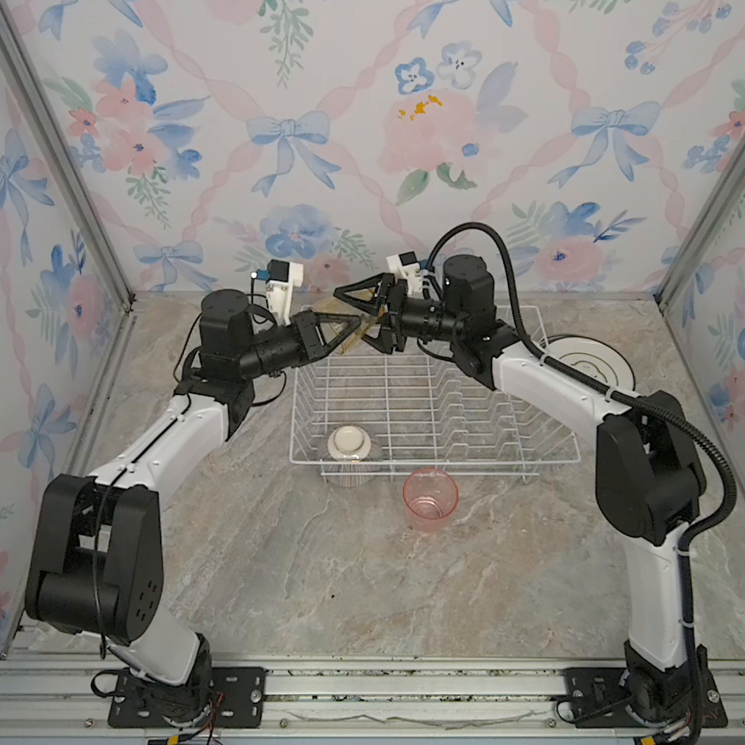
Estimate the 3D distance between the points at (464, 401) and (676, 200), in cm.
55.7
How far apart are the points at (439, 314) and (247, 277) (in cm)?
57.4
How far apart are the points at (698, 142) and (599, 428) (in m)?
0.720
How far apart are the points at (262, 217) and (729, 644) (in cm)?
103.8
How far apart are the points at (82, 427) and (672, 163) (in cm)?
119.9
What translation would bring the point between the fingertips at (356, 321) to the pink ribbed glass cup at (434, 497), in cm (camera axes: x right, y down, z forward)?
12.7, 28.2, 12.0
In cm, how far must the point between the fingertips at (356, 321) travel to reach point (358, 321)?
1.1
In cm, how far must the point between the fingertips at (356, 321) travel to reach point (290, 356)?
11.8
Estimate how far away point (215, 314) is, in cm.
65.8
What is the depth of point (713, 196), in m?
1.060
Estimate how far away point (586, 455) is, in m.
0.991
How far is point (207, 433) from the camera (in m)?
0.607
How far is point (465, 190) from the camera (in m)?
1.070
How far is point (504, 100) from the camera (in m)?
0.940
